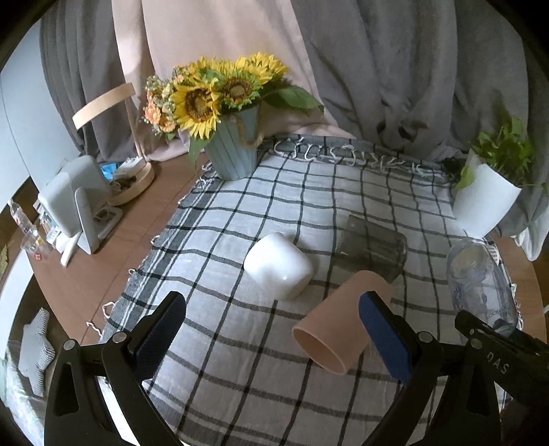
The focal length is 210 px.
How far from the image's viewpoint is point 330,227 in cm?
33.9

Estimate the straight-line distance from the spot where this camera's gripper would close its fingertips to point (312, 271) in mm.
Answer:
126

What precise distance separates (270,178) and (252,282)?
0.247m

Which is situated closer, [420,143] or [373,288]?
[373,288]

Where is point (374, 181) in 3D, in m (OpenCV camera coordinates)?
(0.225, -0.113, 0.413)

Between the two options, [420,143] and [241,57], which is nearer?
[241,57]

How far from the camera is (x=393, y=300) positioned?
243 millimetres

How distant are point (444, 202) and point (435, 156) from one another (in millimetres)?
124

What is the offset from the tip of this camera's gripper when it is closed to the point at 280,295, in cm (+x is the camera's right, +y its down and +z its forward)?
(1.0, 3.6, 10.3)

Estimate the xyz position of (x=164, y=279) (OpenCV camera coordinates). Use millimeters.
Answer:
(-170, 73, 297)

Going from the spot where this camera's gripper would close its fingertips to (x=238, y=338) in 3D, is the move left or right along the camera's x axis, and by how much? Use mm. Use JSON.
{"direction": "left", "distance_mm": 41}

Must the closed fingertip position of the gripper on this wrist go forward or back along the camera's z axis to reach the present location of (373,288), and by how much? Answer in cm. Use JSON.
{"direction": "forward", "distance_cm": 7.3}

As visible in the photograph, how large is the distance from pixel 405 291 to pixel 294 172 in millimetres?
331

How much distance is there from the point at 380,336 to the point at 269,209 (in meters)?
0.321

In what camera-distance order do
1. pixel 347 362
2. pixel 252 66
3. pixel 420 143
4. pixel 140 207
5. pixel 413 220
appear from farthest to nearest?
pixel 140 207
pixel 420 143
pixel 413 220
pixel 252 66
pixel 347 362

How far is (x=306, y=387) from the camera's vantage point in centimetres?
18.7

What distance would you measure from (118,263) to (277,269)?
0.326 metres

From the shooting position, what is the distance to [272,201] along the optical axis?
39.7 cm

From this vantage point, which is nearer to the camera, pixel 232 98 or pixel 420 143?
pixel 232 98

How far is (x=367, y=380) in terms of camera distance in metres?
0.180

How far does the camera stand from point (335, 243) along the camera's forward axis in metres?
0.318

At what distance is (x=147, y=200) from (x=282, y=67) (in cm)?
43.3

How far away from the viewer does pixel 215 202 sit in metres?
0.412

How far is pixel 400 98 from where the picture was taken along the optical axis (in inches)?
12.63

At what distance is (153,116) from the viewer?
0.869 feet

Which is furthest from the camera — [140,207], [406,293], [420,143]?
[140,207]

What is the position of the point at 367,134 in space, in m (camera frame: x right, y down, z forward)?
(0.228, -0.235, 0.427)
